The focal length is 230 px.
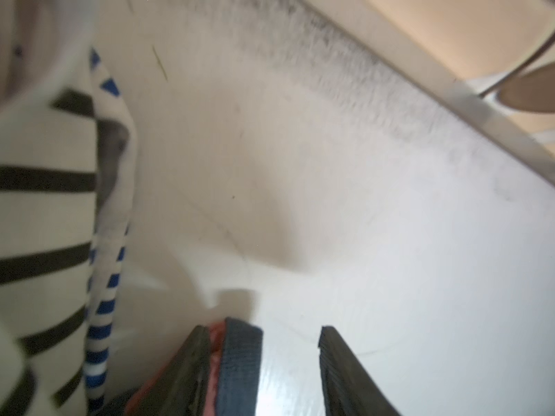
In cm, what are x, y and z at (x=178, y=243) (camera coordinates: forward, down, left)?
(9.0, 1.3, 3.9)

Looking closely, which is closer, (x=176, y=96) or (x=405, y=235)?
(x=176, y=96)

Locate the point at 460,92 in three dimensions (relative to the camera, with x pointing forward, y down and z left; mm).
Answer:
(170, -76, -128)

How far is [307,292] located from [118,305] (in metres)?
0.08

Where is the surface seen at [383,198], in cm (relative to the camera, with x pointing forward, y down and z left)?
(13.4, -0.5, -5.9)

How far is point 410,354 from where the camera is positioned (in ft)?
0.52

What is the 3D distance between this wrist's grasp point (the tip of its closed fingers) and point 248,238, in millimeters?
39

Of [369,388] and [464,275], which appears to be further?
[464,275]

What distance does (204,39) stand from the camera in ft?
0.28

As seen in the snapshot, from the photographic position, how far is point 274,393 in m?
0.12

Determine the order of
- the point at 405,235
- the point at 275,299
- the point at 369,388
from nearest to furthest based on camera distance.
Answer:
the point at 369,388, the point at 275,299, the point at 405,235

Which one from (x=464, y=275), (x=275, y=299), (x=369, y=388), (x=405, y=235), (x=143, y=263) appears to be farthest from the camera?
(x=464, y=275)

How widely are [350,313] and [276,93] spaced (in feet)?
0.38

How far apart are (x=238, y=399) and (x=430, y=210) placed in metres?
0.14

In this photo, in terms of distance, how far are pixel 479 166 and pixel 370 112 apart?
0.316 ft

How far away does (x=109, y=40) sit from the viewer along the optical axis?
73 mm

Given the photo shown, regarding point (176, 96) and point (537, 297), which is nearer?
point (176, 96)

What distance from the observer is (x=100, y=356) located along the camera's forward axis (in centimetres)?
8.0

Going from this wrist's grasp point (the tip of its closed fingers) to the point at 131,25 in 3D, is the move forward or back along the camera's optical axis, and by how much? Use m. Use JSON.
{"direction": "back", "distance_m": 0.019}

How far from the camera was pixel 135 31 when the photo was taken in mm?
76

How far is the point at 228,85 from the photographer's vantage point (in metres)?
0.09

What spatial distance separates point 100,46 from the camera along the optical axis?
0.07 m

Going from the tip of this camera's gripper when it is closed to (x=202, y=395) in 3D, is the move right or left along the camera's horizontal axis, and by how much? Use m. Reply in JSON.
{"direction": "left", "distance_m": 0.020}

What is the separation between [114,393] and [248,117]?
0.11 m

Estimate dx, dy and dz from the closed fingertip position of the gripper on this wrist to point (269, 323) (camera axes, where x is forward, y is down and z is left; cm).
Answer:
(2.1, 0.3, -0.2)

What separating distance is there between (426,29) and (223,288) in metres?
0.18

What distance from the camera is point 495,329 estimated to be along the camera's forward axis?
0.638ft
